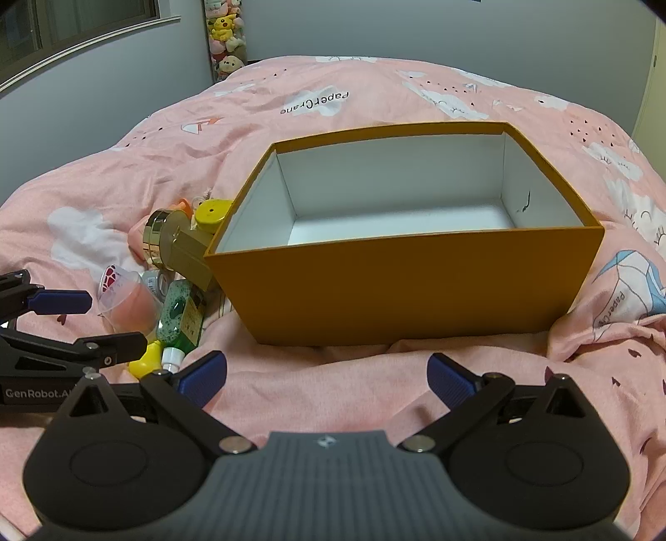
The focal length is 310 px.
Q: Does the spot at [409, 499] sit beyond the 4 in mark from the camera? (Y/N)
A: N
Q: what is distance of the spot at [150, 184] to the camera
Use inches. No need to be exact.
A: 15 in
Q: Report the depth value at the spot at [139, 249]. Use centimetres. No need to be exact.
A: 34 cm
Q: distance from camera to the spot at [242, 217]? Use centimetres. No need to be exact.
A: 27 cm
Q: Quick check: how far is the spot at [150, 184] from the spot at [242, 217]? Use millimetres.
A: 235 mm
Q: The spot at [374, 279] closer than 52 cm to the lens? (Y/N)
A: Y
